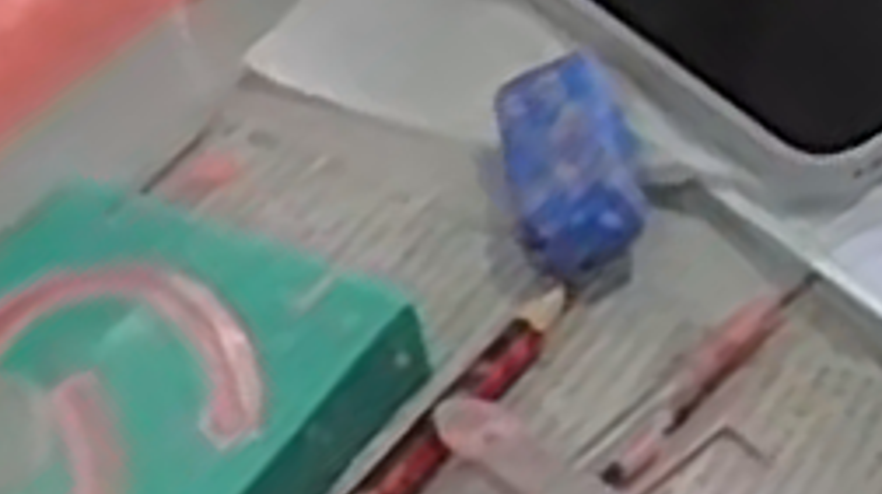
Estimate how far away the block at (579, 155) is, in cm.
42.0
